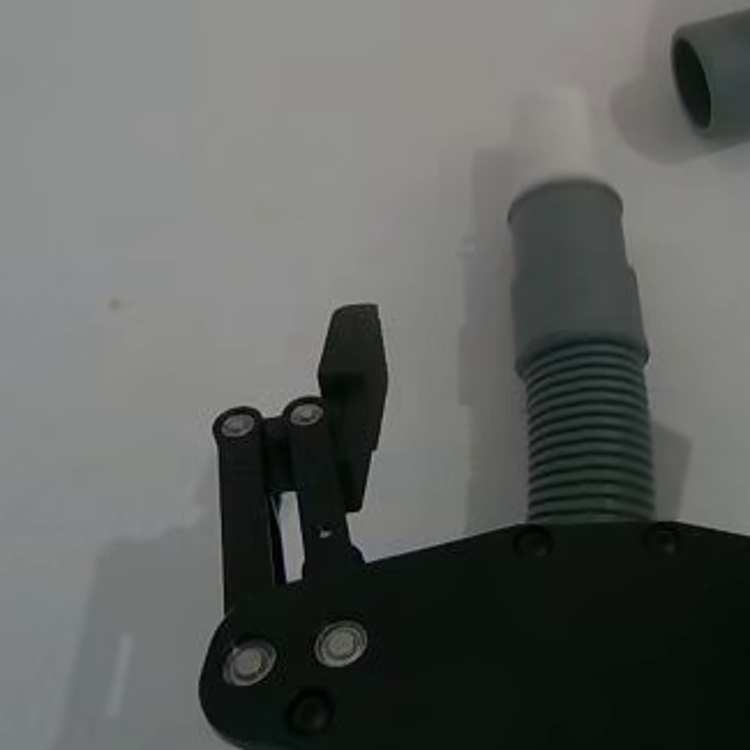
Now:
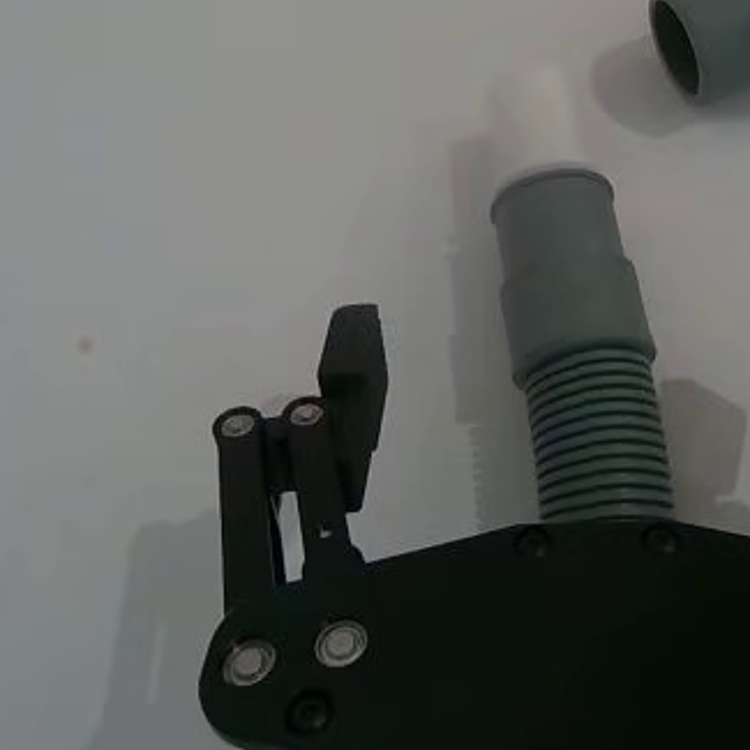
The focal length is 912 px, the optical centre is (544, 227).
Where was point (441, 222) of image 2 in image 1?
[458, 224]
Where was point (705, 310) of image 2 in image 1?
[699, 328]
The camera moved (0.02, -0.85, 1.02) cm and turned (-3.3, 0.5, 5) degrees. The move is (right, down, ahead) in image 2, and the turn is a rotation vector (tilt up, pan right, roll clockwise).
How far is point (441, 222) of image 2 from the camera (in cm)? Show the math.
Same point in image 1: (458, 224)
Lens distortion: small
Corrected for the turn = (458, 224) rotated by (3.3, -0.5, -5) degrees = (448, 179)
Parallax in y = 179 - 222 = -43 px
Pixels from centre = 179 - 227 = -48 px
Depth = (focal length * move down - pixels from centre * move ahead) / parallax = (912 * (-0.85) - (-48) * 1.02) / (-43) = (-775.2 - (-48.96)) / (-43) = -726.24 / (-43) = 16.9 cm
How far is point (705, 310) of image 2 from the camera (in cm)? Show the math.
Same point in image 1: (699, 328)
Lens distortion: small
Corrected for the turn = (699, 328) rotated by (3.3, -0.5, -5) degrees = (696, 262)
Parallax in y = 262 - 310 = -48 px
Pixels from centre = 262 - 227 = 35 px
Depth = (focal length * move down - pixels from centre * move ahead) / parallax = (912 * (-0.85) - 35 * 1.02) / (-48) = (-775.2 - 35.7) / (-48) = -810.9 / (-48) = 16.9 cm
